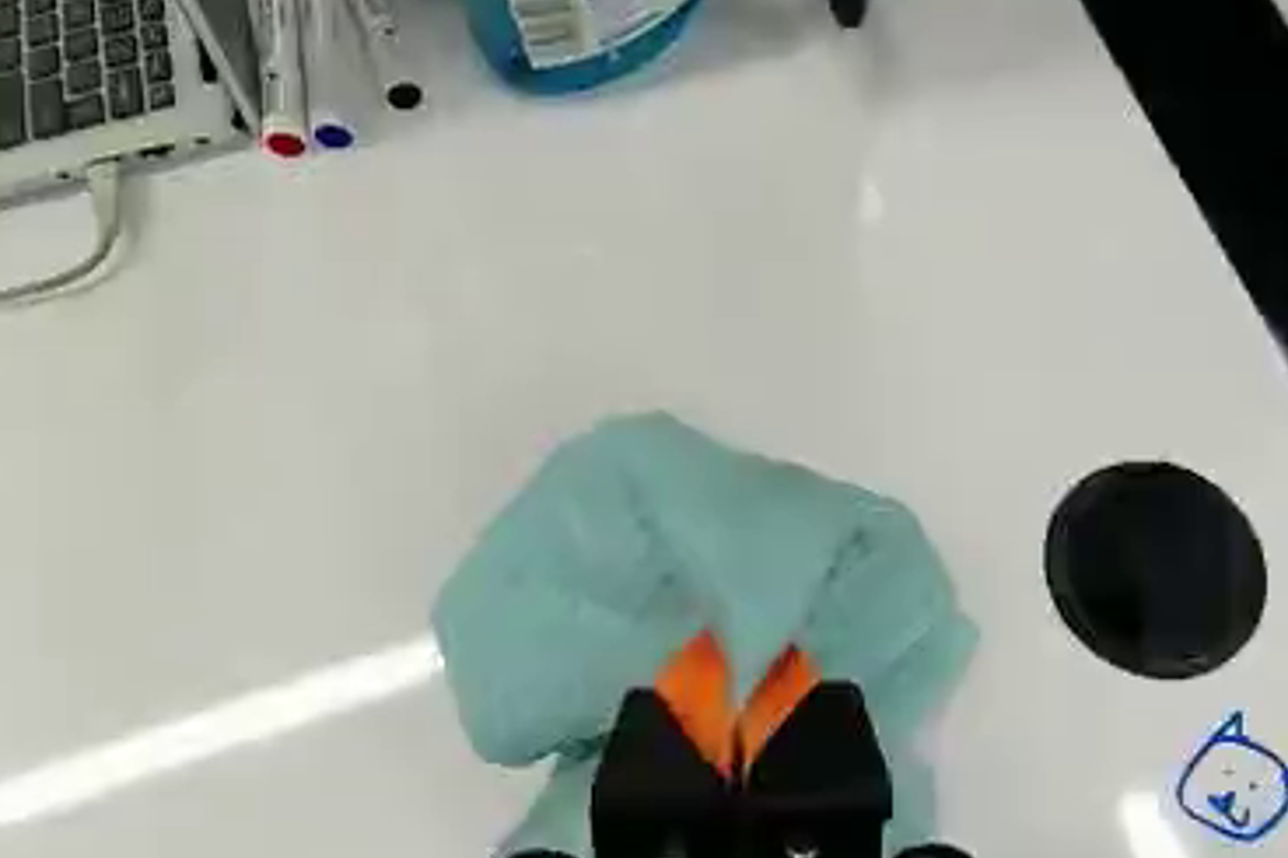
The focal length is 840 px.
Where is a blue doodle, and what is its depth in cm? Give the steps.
Position in the image: (1244, 779)
Edge pixels: (1194, 748), (1286, 818)
Size in pixels = √((1286 - 1194)² + (818 - 748)²) = 116 px
Real size ≈ 4.2 cm
Depth = focal length · real size / size in pixels = 840 · 4.2 / 116 = 30.4 cm
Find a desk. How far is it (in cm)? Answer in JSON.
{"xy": [190, 485], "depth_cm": 35.1}
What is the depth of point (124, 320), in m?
0.370
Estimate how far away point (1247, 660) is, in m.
0.332
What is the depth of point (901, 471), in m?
0.353
